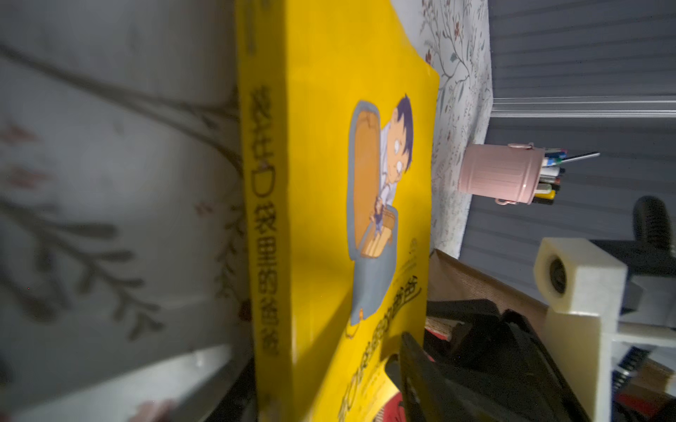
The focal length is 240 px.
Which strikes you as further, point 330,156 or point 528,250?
point 528,250

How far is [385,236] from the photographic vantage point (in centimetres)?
11.4

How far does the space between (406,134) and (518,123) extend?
762 millimetres

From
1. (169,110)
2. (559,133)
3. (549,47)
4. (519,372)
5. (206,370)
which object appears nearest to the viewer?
(169,110)

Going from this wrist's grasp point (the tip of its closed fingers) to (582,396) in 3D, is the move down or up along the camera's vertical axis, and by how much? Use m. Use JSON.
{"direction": "down", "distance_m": 0.043}

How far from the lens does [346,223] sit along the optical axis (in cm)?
8.2

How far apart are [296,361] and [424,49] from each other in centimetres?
20.1

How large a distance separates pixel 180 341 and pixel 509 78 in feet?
2.437

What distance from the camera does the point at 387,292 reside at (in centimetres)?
12.6

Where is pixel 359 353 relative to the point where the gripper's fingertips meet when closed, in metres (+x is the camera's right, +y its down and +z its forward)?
(0.010, 0.009, 0.010)

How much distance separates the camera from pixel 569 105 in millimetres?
604

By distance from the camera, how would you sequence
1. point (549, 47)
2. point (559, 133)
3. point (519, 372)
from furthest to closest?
point (559, 133) → point (549, 47) → point (519, 372)

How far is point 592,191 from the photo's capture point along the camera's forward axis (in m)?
0.597

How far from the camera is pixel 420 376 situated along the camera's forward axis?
0.070 metres

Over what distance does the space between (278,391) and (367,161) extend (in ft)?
0.240

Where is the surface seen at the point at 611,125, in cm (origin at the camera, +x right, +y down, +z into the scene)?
(67.0, -19.5, 57.7)

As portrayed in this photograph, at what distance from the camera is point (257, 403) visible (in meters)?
0.066

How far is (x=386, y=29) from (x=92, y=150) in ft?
0.305

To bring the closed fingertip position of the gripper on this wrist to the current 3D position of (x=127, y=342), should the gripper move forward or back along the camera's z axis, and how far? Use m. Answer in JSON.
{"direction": "back", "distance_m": 0.039}

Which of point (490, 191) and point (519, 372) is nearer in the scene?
point (519, 372)

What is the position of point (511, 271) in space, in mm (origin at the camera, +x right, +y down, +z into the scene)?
(509, 168, 694)

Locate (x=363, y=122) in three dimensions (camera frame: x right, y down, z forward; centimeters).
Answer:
(0.9, -2.8, 8.1)

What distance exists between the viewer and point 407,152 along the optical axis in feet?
0.410

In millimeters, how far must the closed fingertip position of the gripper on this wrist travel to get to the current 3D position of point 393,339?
61

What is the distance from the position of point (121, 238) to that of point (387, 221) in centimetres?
9.4

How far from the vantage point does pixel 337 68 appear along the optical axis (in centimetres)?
6.4

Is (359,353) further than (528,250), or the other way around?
(528,250)
